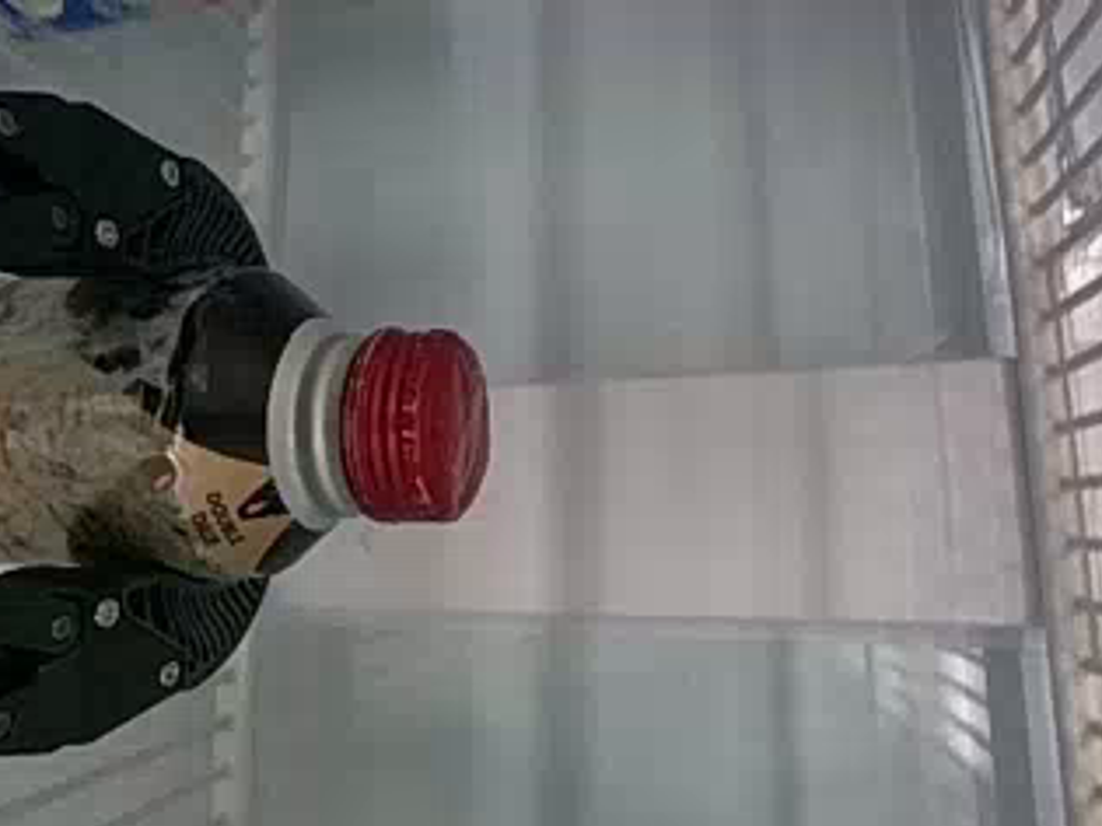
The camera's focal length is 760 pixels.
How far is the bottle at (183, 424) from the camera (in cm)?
14.4
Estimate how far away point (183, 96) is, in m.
0.289
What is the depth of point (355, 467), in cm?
13.4
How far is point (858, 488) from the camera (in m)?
0.247
